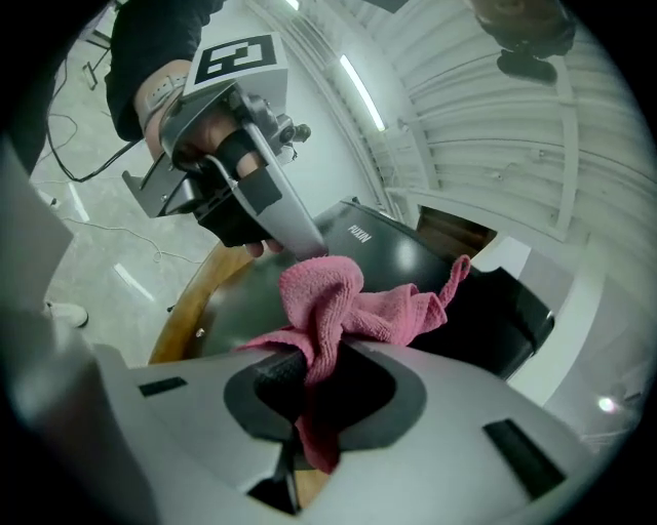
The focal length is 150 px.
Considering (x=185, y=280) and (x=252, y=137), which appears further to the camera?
(x=185, y=280)

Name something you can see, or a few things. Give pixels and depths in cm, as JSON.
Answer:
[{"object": "cloth", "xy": [339, 303], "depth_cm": 9.2}]

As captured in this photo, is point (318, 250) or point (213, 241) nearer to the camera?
point (318, 250)

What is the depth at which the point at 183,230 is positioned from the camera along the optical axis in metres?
1.22

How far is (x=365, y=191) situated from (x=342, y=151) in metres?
1.05

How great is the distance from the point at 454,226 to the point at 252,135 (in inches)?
101.94

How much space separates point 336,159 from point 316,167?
0.45 meters

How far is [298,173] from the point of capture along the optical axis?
2.94 m

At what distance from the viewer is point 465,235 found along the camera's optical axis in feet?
5.55

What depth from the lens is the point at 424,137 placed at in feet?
5.07

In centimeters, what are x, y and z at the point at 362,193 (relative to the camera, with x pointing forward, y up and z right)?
(343.3, 155.4, 84.8)

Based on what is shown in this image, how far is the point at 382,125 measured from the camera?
165.9cm

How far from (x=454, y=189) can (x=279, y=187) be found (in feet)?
8.43

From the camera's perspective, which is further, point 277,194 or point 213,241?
point 213,241

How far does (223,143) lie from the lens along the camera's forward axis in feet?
0.27

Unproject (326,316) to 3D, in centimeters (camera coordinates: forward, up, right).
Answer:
(9.0, -3.4, 0.0)

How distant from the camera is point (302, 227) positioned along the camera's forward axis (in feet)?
0.37

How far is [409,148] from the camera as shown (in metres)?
1.97
